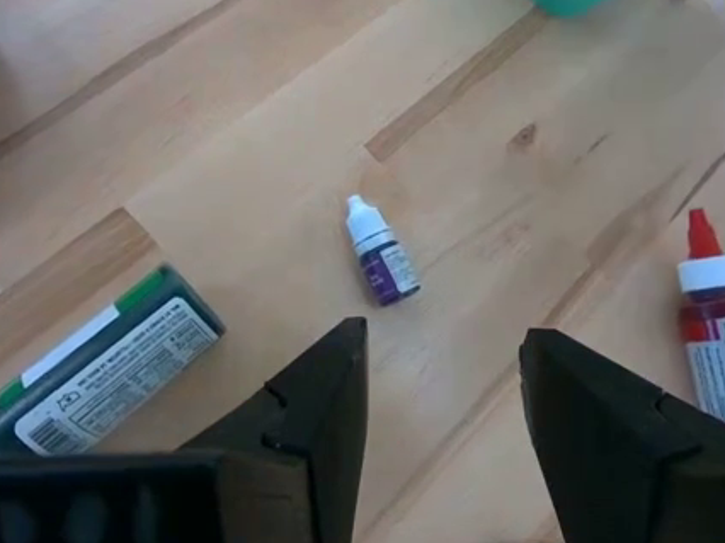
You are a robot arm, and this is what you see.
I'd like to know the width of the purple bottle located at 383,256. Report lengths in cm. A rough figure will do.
About 2 cm.
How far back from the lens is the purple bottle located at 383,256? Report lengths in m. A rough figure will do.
It's roughly 0.23 m from the lens.
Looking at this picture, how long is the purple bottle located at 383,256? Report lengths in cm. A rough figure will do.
It measures roughly 5 cm.
